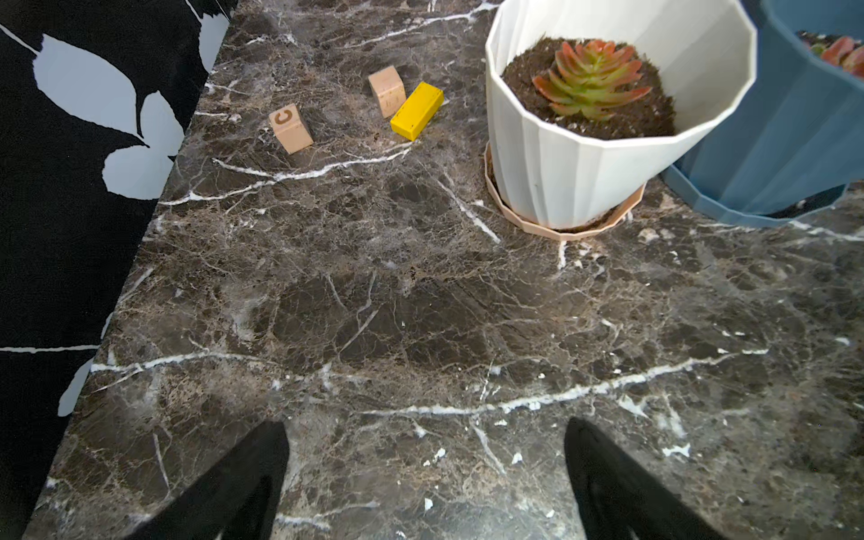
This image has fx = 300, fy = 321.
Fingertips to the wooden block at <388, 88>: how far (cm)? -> The fingertips are 30.3 centimetres from the wooden block at <388, 88>.
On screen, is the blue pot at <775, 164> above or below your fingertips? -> The blue pot at <775, 164> appears above the fingertips in the image.
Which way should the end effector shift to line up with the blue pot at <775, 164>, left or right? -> The answer is right.
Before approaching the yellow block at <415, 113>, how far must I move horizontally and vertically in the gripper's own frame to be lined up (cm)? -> The sideways and vertical offset from the gripper's axis to the yellow block at <415, 113> is 0.9 centimetres to the left and 7.5 centimetres up.
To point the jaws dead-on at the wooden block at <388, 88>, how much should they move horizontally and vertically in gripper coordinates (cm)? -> Aligning the claw with the wooden block at <388, 88> in the end effector's frame takes 3.6 centimetres to the left and 9.6 centimetres up.
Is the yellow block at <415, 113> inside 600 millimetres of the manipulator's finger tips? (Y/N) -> Y
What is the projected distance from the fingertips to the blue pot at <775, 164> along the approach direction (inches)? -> The blue pot at <775, 164>: 5.3 inches.
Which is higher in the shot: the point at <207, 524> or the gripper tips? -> In the shot, the gripper tips appear higher than the point at <207, 524>.
